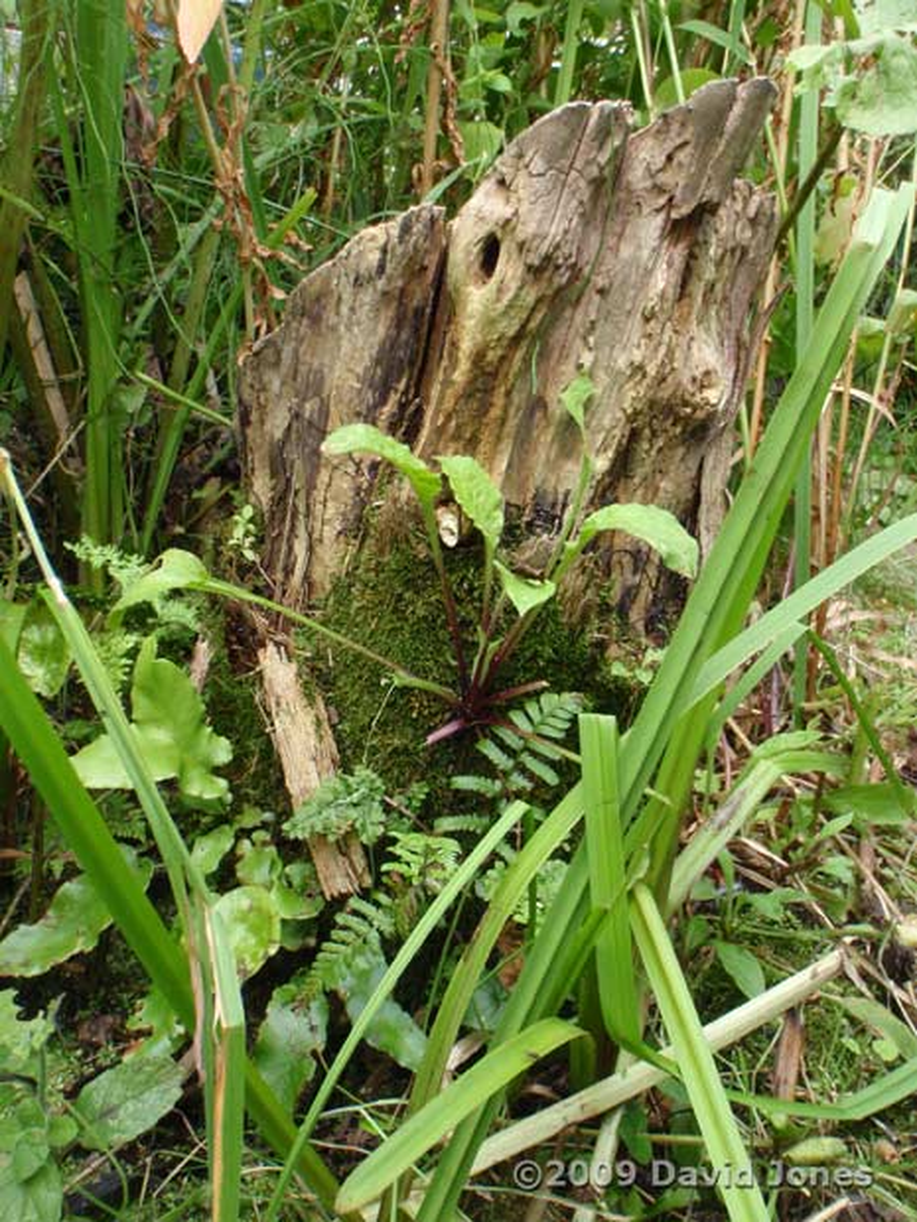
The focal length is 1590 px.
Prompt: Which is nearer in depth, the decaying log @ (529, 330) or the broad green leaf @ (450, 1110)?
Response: broad green leaf

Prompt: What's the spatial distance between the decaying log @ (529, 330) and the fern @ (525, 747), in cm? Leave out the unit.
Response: 25.2

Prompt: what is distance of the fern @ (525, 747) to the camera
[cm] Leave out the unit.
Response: 93.9

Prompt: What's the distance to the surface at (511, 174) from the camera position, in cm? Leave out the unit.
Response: 93.6

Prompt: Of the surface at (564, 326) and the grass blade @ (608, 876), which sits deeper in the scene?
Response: surface at (564, 326)

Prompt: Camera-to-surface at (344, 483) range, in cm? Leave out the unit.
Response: 101.4

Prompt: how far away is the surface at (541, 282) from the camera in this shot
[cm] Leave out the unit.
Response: 94.6

